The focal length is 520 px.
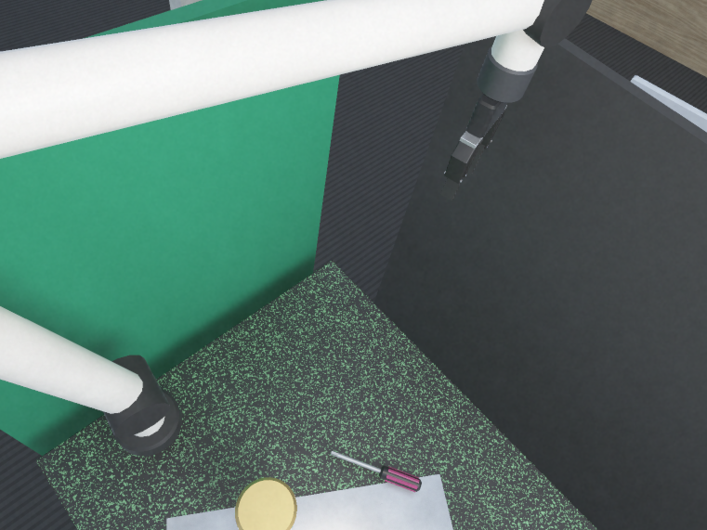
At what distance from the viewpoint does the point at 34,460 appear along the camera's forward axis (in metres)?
1.498

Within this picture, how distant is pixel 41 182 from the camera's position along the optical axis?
0.478 m

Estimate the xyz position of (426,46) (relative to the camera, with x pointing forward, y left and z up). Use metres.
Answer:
(0.438, -0.062, 0.185)

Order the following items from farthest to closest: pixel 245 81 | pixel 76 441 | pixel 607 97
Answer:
pixel 76 441, pixel 607 97, pixel 245 81

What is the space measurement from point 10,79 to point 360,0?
243 mm

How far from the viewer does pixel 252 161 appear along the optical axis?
675 millimetres

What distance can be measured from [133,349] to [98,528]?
246 mm

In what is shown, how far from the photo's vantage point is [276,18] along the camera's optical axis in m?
0.354

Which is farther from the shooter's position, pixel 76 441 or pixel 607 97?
pixel 76 441

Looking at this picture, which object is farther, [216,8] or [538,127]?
[538,127]

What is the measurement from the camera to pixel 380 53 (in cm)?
40.7

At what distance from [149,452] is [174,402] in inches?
2.86

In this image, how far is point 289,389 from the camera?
0.814 m

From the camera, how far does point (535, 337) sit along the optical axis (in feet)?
3.239

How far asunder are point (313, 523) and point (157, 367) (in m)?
0.380

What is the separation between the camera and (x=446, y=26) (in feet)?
1.424

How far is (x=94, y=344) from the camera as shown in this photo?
71.5 cm

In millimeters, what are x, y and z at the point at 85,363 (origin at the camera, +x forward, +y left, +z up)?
(513, 265, -98)

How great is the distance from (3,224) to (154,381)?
0.866ft

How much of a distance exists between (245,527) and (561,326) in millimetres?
621

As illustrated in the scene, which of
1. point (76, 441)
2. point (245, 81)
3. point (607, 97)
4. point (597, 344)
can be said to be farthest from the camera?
point (597, 344)

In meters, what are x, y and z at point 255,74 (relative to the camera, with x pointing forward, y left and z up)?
(0.349, 0.066, 0.128)
